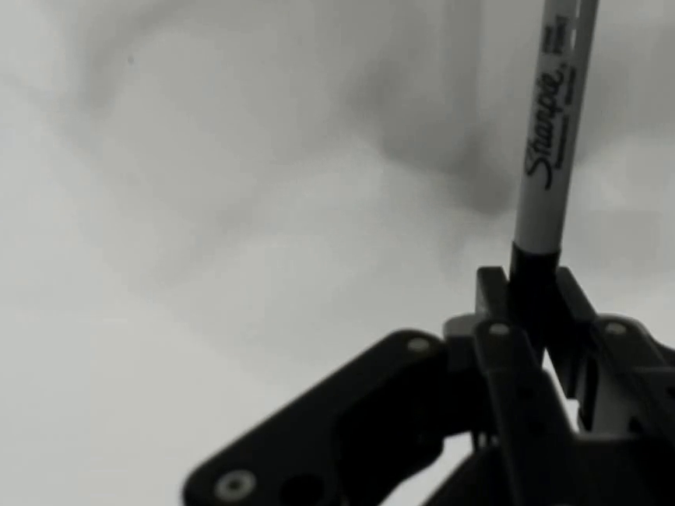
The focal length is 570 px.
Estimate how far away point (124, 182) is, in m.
0.216
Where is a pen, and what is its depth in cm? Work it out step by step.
Position in the image: (553, 116)
Edges: (532, 105), (580, 113)
Size in pixels = sqrt((580 - 532)^2 + (113 - 105)^2) = 49 px
True size: about 1.1 cm
Depth = focal length * true size / size in pixels = 570 * 1.1 / 49 = 12.8 cm
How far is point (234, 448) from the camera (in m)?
0.091
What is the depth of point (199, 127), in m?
0.203
